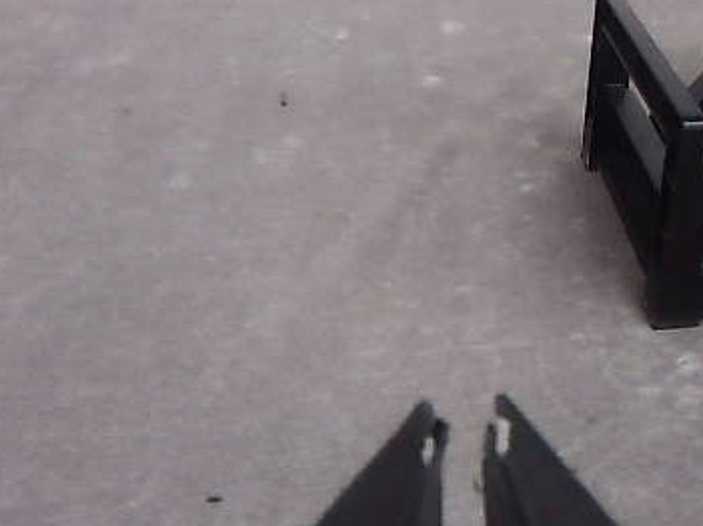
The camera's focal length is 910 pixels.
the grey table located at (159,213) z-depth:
15.2 inches
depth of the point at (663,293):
11.7 inches
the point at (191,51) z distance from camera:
20.7 inches
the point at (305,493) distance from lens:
10.3 inches
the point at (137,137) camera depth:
17.5 inches
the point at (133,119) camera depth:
18.0 inches
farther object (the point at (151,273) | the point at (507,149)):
The point at (507,149)
